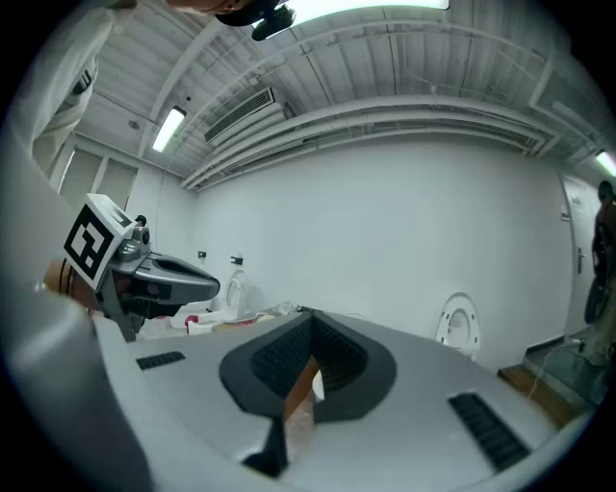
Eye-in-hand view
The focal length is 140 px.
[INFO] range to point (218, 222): 2.32 metres
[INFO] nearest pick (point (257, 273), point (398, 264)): point (398, 264)
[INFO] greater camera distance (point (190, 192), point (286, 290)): point (190, 192)
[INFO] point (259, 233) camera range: 1.82 metres
